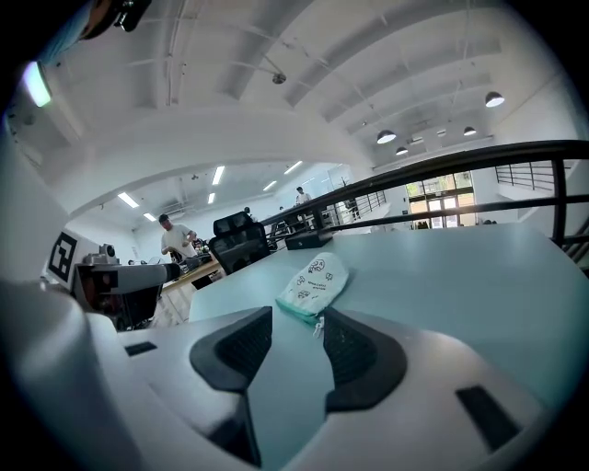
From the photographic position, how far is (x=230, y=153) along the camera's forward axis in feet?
6.74

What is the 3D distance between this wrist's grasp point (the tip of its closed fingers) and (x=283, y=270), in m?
0.46

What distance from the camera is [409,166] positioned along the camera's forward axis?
0.47m

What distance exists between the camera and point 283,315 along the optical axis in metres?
0.29

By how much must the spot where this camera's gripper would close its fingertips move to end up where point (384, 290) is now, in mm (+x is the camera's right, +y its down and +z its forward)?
(189, 55, 146)

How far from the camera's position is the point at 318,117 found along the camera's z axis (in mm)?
3496

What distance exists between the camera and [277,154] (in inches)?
104.04

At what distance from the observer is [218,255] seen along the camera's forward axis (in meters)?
1.13

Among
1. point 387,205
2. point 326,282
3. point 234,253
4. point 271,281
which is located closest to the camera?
point 326,282

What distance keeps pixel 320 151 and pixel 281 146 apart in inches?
52.44

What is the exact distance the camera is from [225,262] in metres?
1.15

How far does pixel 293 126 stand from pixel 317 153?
0.95 m

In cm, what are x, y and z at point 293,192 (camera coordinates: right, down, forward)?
(-14.9, -188.4, 558.7)

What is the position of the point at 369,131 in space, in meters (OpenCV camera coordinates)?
(2.629, -3.881, 3.958)

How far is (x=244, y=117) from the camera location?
2.21m

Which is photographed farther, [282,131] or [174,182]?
[174,182]

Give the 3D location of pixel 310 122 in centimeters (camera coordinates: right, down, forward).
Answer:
(39.7, -331.4, 330.9)

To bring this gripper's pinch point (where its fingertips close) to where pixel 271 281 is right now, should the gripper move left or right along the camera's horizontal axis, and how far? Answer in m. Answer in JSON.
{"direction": "left", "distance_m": 0.089}

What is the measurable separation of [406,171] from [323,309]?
0.66 m

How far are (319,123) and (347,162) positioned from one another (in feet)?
5.04

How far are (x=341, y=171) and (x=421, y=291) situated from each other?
214.52 inches

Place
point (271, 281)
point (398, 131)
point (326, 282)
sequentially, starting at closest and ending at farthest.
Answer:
point (326, 282)
point (271, 281)
point (398, 131)

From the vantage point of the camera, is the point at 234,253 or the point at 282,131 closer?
the point at 234,253

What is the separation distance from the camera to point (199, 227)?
4626 mm

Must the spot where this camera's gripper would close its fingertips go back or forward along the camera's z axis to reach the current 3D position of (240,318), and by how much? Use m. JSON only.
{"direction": "back", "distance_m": 0.033}

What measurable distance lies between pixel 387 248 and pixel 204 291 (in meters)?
0.82

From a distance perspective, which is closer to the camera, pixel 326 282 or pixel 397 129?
pixel 326 282
